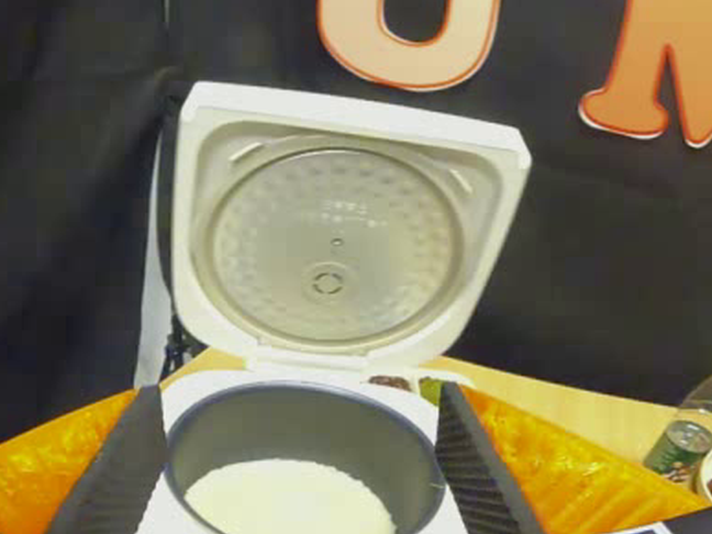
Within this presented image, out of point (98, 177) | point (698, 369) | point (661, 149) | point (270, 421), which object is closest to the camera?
point (270, 421)

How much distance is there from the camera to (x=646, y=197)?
719mm

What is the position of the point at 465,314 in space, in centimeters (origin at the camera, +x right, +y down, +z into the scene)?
(8.4, 4.3, 44.6)

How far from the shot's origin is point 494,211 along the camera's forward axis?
0.39 m

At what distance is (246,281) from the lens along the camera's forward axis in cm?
44.5

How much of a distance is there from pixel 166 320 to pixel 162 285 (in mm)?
96

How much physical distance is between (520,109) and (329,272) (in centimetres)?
45.8

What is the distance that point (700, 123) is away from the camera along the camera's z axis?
649mm

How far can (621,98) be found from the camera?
2.227 feet

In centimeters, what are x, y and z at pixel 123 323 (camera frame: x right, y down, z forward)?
(-46.6, 14.5, 113.0)

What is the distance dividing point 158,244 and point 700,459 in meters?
1.00

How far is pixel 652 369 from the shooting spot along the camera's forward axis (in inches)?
31.98

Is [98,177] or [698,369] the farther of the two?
[98,177]

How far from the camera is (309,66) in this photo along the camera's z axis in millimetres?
874

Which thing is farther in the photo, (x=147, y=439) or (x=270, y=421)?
(x=270, y=421)

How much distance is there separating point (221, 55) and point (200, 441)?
757mm

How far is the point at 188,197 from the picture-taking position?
1.267 feet

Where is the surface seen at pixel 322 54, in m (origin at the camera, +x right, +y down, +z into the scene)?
(-0.050, -0.374, 0.856)

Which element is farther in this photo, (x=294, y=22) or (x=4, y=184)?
(x=294, y=22)

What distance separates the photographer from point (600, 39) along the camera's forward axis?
65.9 cm

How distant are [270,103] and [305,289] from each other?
0.17 m

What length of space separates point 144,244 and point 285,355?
28.27 inches

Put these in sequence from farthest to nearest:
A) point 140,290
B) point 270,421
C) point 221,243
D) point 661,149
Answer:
point 140,290, point 661,149, point 270,421, point 221,243
